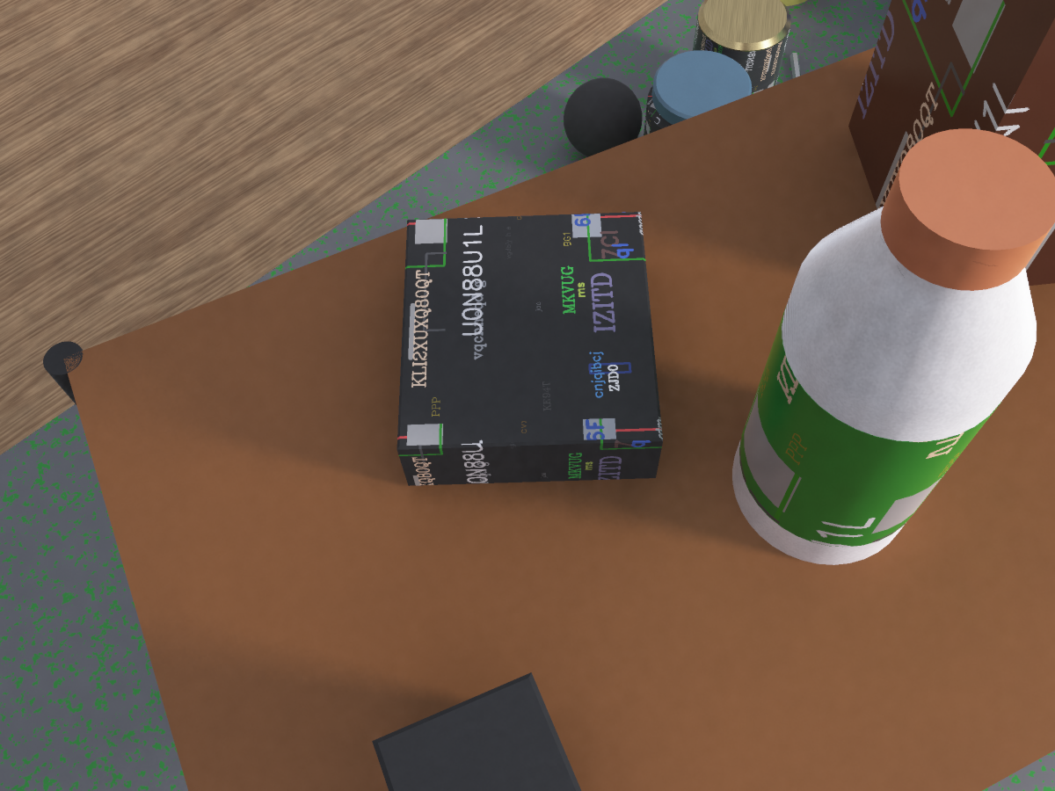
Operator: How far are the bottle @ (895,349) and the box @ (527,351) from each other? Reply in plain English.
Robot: My estimate is 123 mm.
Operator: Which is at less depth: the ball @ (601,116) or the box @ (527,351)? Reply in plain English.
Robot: I'd say the box.
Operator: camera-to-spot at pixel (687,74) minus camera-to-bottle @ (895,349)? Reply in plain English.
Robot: 545 mm behind.
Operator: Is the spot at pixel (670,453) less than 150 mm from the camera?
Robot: Nope
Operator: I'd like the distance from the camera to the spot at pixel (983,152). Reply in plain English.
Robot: It's roughly 199 mm from the lens.
